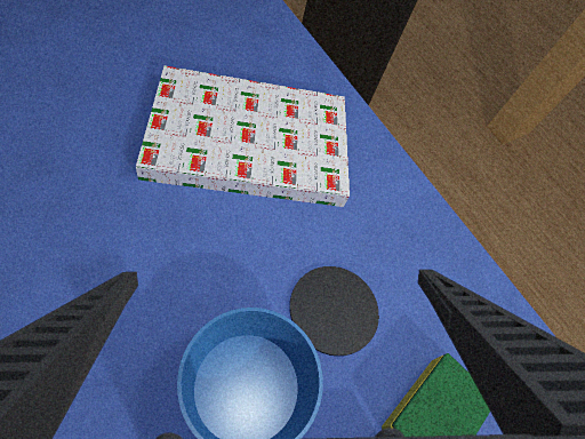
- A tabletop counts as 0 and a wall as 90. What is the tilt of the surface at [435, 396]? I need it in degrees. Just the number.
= 0
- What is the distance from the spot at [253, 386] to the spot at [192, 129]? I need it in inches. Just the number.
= 11.3
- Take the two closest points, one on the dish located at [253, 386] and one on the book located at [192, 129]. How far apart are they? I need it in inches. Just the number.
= 6.0
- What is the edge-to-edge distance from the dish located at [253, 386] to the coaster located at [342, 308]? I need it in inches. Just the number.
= 0.8
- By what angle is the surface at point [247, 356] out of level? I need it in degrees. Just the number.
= 0
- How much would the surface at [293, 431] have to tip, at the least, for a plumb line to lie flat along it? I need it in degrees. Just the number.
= 13
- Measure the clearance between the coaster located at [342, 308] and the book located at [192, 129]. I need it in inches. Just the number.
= 3.2
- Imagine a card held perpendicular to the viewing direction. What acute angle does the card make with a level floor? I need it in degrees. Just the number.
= 33
